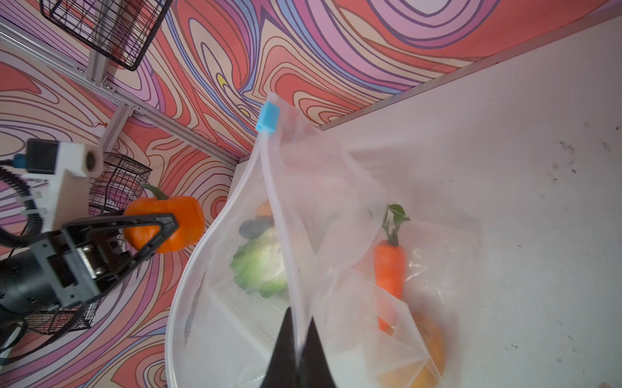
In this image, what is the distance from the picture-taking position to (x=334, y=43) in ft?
1.347

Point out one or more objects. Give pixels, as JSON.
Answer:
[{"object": "carrot", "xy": [390, 268]}]

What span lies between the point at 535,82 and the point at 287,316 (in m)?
0.437

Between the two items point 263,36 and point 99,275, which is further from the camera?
point 263,36

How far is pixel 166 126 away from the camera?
72.8cm

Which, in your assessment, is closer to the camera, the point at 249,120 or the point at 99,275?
the point at 99,275

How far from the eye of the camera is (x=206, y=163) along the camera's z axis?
32.67 inches

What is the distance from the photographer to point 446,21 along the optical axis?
1.125 feet

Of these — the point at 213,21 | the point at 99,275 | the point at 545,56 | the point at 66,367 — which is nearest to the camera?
the point at 99,275

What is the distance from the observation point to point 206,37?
45.9 centimetres

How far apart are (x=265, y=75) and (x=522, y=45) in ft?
1.509

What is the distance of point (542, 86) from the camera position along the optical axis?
0.961 ft

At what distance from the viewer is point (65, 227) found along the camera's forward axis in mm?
173

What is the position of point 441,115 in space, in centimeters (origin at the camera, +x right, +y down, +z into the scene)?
(24.6, -12.5, 37.2)

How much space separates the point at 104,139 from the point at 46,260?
1.948ft

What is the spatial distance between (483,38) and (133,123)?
2.875ft

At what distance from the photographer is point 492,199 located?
0.284 meters

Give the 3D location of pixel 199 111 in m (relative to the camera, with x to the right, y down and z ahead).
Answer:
(-0.310, -0.241, 0.683)
